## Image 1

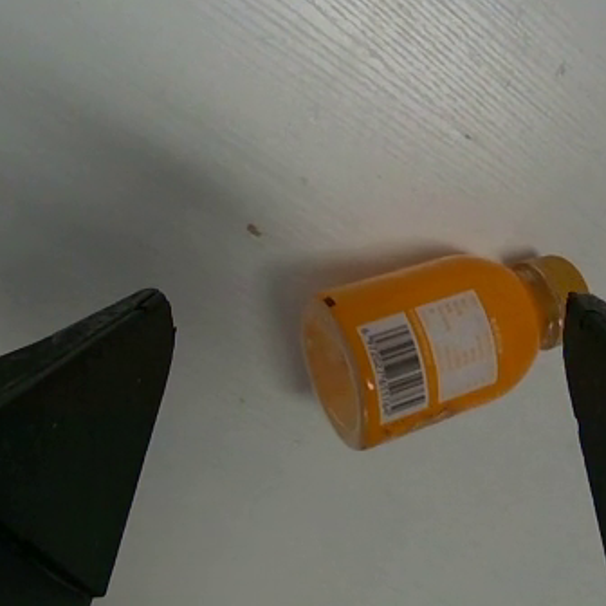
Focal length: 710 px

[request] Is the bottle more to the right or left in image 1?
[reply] right
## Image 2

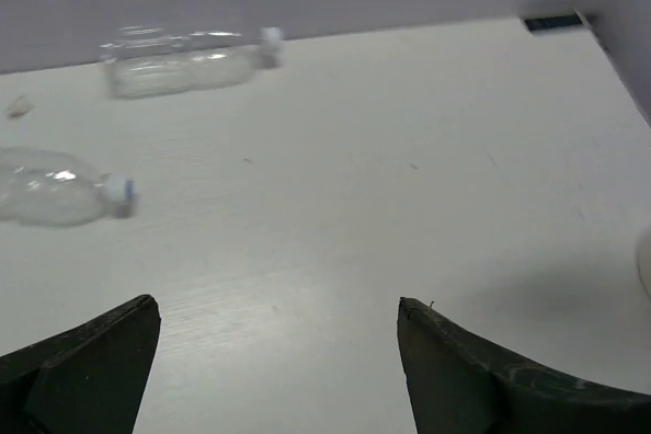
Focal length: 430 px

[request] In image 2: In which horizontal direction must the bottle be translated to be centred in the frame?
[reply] right
